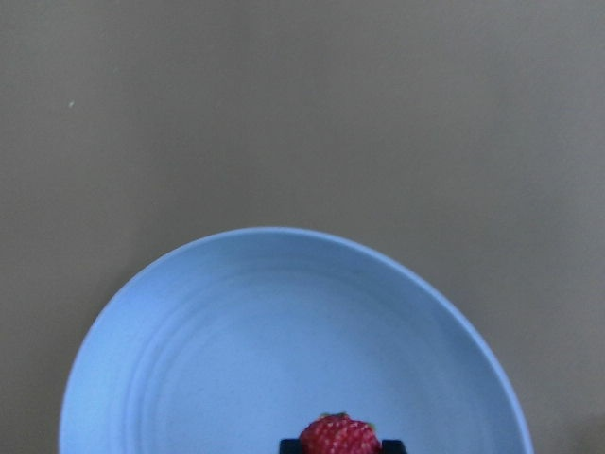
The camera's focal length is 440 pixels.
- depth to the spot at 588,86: 201 mm.
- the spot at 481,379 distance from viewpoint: 200 mm.
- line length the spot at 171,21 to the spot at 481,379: 243 mm.
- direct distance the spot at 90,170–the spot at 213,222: 79 mm.
